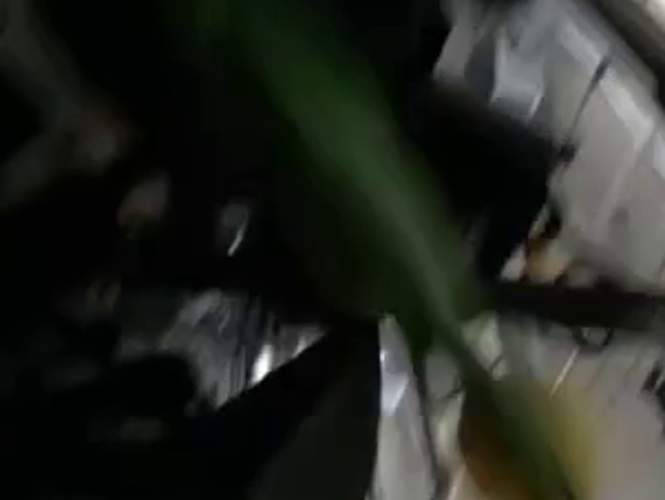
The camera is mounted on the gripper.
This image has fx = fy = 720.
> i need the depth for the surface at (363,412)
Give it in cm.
9.6 cm
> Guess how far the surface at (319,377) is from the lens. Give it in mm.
83 mm
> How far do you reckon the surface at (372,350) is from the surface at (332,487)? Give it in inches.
0.8 in
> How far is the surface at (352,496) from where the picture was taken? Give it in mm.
94 mm
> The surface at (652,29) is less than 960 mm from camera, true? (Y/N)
N
